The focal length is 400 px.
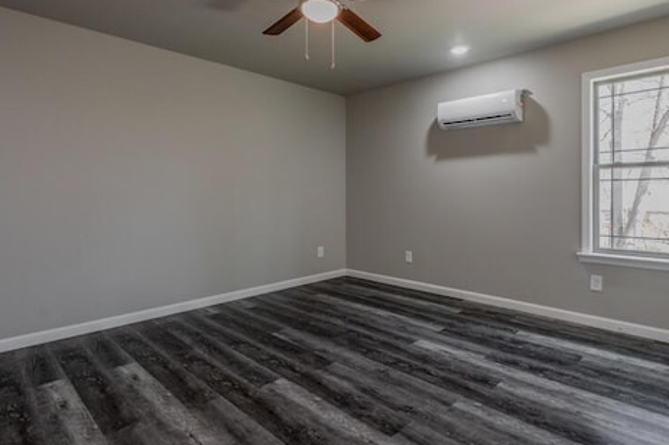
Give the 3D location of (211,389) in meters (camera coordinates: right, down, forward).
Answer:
(-0.69, 0.95, 2.41)

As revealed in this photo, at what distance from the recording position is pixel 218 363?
2768mm

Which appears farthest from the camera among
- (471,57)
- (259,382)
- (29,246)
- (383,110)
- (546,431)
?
(383,110)

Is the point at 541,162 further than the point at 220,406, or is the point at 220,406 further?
the point at 541,162

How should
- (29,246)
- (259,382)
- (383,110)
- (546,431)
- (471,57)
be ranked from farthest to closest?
(383,110) → (471,57) → (29,246) → (259,382) → (546,431)

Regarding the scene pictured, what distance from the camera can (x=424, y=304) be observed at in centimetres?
402

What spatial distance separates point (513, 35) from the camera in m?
3.15

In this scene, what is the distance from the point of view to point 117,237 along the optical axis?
3.52 meters

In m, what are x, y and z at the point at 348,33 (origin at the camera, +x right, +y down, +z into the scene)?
(0.13, -1.55, 3.18)

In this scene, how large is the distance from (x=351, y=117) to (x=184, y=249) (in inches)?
105

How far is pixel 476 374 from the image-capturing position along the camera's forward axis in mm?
2492

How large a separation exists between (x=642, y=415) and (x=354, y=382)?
150cm

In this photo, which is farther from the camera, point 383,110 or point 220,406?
point 383,110

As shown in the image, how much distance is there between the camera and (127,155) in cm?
353

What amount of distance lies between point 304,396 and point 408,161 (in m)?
3.01

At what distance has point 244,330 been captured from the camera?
3384 mm

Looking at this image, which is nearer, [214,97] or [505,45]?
[505,45]

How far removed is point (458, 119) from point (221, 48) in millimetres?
2351

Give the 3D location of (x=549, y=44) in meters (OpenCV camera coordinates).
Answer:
(1.90, -1.57, 3.31)

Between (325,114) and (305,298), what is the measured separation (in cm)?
231

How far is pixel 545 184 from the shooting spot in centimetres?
348

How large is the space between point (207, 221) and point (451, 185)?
2540 mm

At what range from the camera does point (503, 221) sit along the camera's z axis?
377 centimetres
